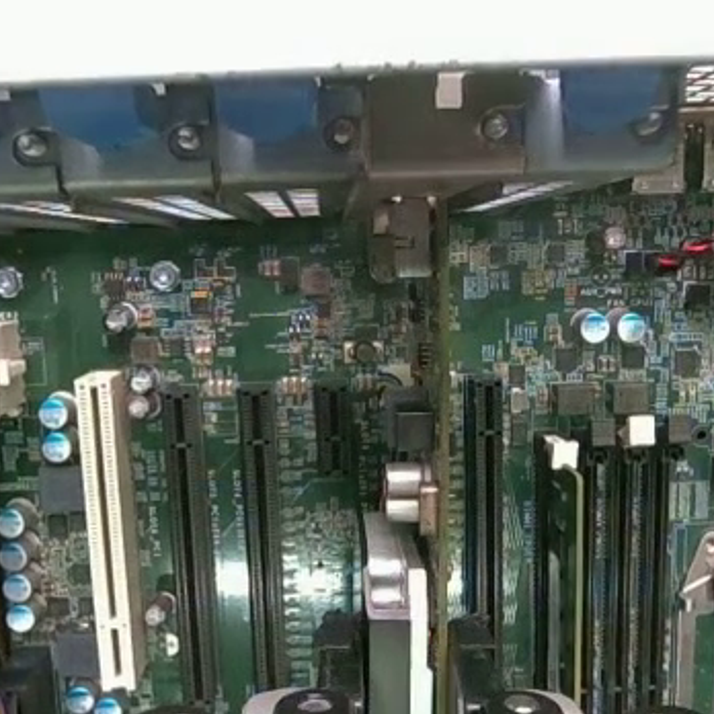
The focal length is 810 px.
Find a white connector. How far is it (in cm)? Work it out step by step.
Location: (101, 390)
Opposite edges: (99, 372), (123, 687)
Span in the image = sqrt((123 - 99)^2 + (687 - 372)^2) = 316 px
Actual span ≈ 8.6 cm
Distance = focal length * actual span / span in the image = 810 * 8.6 / 316 = 22.0 cm
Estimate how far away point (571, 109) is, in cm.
9.9
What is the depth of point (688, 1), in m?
0.066
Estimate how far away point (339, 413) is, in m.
0.214
